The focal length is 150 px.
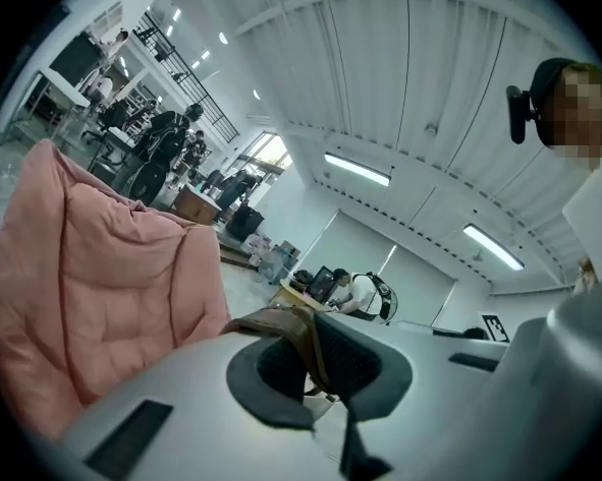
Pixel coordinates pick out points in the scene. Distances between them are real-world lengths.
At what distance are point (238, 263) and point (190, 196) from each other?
1.501 m

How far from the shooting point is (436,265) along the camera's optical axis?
8.647 feet

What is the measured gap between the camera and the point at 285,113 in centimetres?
235.0

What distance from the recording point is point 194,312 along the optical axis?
0.420 m

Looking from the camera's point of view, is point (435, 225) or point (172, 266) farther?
point (435, 225)

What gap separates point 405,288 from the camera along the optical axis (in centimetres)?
285.0

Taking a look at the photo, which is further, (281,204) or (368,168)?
(281,204)

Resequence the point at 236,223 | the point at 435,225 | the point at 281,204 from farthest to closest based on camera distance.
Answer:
the point at 281,204 > the point at 236,223 > the point at 435,225

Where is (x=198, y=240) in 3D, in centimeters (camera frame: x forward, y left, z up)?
(49.5, 36.6, 0.0)

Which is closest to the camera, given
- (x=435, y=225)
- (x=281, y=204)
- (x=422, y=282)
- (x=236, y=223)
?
(x=435, y=225)

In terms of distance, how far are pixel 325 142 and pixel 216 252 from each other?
2452 mm

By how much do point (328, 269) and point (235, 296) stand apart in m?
1.563

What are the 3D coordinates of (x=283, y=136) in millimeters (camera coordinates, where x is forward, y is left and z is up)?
(2717, 366, 2068)

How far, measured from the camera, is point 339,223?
12.213ft

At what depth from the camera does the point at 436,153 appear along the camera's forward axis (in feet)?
4.107

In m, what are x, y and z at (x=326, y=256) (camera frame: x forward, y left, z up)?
(3.610, -0.605, -0.391)

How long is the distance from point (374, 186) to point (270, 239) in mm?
2775

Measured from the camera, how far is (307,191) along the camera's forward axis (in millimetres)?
4115

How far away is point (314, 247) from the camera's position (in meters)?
3.749

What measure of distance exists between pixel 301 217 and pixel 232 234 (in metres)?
1.765

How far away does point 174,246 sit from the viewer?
42.1 centimetres

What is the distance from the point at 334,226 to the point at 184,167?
144.06 inches
